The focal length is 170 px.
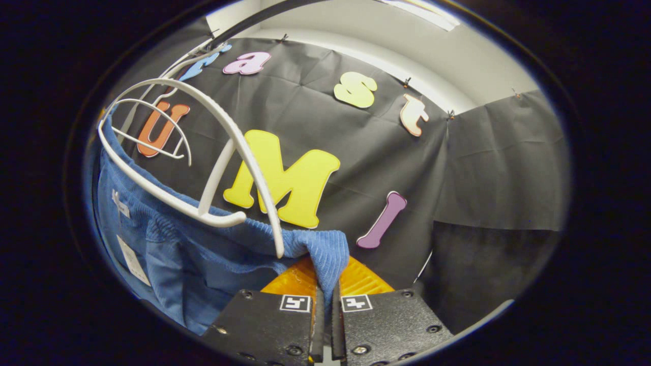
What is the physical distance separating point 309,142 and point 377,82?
1.781ft

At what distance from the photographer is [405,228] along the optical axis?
0.649 meters

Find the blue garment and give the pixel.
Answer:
[203, 264]

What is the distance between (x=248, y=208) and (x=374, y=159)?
49.9cm

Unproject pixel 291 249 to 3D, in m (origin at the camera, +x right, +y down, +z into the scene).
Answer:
(-0.026, 0.053, 0.113)

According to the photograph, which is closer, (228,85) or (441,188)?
(228,85)

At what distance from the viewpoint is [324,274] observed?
8.7cm

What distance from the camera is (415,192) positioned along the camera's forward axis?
2.187 ft

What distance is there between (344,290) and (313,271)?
30mm

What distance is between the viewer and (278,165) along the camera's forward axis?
20.09 inches

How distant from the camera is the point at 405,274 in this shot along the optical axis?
660 millimetres

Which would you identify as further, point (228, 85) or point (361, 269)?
point (228, 85)

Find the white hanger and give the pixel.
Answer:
[224,152]

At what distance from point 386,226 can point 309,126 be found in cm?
53.1

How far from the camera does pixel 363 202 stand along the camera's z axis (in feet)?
1.919

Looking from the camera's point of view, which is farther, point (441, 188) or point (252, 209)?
point (441, 188)

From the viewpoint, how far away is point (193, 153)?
0.414 metres

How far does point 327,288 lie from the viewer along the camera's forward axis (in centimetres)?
7.7

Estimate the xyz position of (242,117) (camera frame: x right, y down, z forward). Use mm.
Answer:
(-296, -281, 474)
